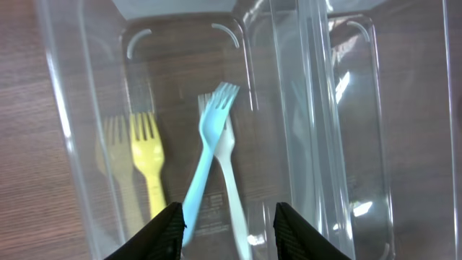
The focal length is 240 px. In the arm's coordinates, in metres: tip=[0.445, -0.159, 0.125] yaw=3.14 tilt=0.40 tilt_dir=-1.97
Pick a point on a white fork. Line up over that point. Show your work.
White fork: pixel (225, 146)
Spot straight below the gripper: (208, 154)
Offset right in the image ≈ 0.016 m
Offset up in the image ≈ 0.006 m
Image right, in the arm's axes = (cos(yaw), sin(yaw)) = (cos(3.14), sin(3.14)) = (-1.000, 0.002)
Image up, in the arm's axes = (-sin(yaw), cos(yaw)) = (-0.002, -1.000)
Move = offset right × image right + offset up × image up = 0.016 × (-1.000, 0.002) + 0.006 × (-0.002, -1.000) = (-0.016, -0.006) m
New position = tip + move = (0.445, -0.159) + (-0.016, -0.006) = (0.429, -0.165) m
Length of the move = √((-0.016)² + (-0.006)²) = 0.017 m
Lined up already (within 0.02 m)? 0.017 < 0.02, so yes
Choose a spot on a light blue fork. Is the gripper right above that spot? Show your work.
Light blue fork: pixel (214, 115)
Spot straight below the gripper: (208, 154)
Offset right in the image ≈ 0.005 m
Offset up in the image ≈ 0.036 m
Image right, in the arm's axes = (cos(yaw), sin(yaw)) = (cos(3.14), sin(3.14)) = (-1.000, 0.002)
Image up, in the arm's axes = (-sin(yaw), cos(yaw)) = (-0.002, -1.000)
Move = offset right × image right + offset up × image up = 0.005 × (-1.000, 0.002) + 0.036 × (-0.002, -1.000) = (-0.005, -0.036) m
New position = tip + move = (0.445, -0.159) + (-0.005, -0.036) = (0.440, -0.195) m
Length of the move = √((-0.005)² + (-0.036)²) = 0.036 m
Lined up (within 0.02 m)? 0.036 ≥ 0.02, so no
